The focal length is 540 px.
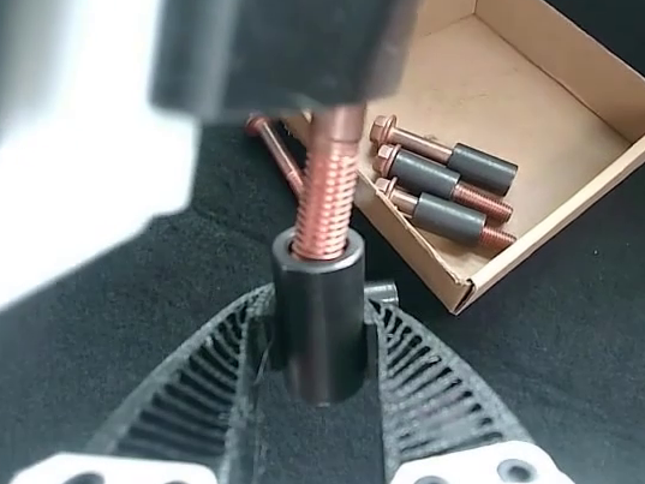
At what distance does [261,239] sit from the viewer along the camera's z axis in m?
0.31

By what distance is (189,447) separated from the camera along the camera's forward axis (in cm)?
8.8

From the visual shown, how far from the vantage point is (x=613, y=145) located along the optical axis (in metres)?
0.33

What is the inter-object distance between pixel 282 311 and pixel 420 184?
0.685 ft

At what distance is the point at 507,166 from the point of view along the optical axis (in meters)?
0.31

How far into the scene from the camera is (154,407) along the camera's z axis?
0.09 m

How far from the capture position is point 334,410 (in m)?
0.27

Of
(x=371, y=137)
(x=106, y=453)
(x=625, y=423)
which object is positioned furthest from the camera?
(x=371, y=137)

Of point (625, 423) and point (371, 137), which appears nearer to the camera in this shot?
point (625, 423)

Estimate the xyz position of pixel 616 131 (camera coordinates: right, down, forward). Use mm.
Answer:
(185, -70, 336)

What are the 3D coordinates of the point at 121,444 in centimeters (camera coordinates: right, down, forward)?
(-3.0, 3.1, 8.5)

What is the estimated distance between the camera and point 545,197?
31.6 cm

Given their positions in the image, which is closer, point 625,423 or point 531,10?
point 625,423

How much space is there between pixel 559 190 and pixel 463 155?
62mm

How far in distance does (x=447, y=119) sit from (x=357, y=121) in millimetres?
259

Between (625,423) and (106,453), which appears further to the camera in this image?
(625,423)

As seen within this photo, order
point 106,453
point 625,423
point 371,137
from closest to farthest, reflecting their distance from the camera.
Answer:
point 106,453 < point 625,423 < point 371,137

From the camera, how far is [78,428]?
0.27 meters

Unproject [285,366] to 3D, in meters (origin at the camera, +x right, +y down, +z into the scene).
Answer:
(-0.009, 0.029, 0.129)

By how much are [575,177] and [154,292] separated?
252mm

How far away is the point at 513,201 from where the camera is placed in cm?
31.5

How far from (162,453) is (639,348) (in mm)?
266

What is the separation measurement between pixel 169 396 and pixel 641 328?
267mm
